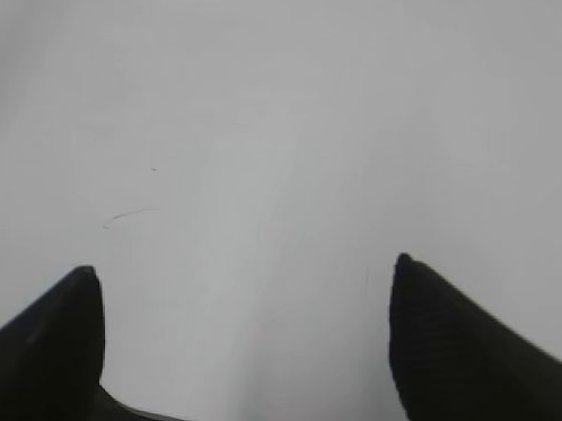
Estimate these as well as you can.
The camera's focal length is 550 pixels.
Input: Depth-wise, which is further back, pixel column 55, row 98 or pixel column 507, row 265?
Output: Pixel column 55, row 98.
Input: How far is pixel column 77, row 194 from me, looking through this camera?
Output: ~39.8 centimetres.
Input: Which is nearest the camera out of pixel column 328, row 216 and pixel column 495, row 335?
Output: Pixel column 495, row 335.
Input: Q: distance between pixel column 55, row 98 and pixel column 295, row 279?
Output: ~25.2 centimetres.
